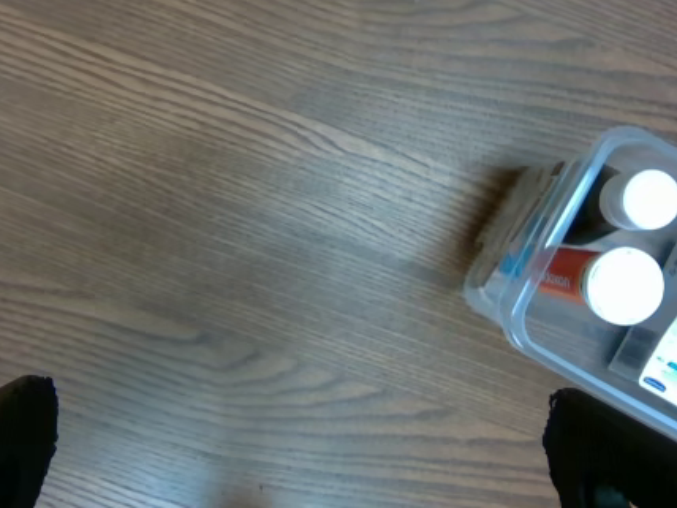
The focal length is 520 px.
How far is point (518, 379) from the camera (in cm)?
36.6
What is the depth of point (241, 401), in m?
0.354
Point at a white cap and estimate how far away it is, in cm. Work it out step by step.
Pixel: (622, 280)
Opposite edges: (596, 257), (651, 312)
Apparent size = sqrt((651 - 596)^2 + (312 - 257)^2) = 78 px
Real size: about 3.3 cm
Distance from the camera = focal length * real size / apparent size = 520 * 3.3 / 78 = 22.0 cm
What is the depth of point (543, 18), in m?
0.361
